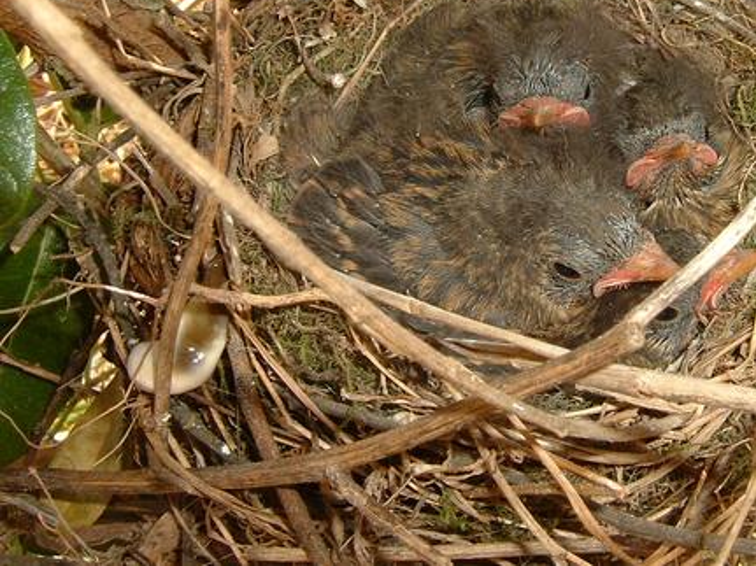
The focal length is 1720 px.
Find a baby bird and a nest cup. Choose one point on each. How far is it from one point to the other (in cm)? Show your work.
Baby bird: at (481, 228), depth ~ 37.6 cm
Nest cup: at (393, 391), depth ~ 33.3 cm
Offset across the image ~ 3.4 cm
Depth offset = 37.6 - 33.3 = 4.3 cm
Distance = sqrt(offset across the image**2 + depth offset**2) = sqrt(3.4**2 + 4.3**2) = 5.5 cm
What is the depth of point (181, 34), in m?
0.345
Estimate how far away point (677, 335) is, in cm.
35.8
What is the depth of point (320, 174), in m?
0.373
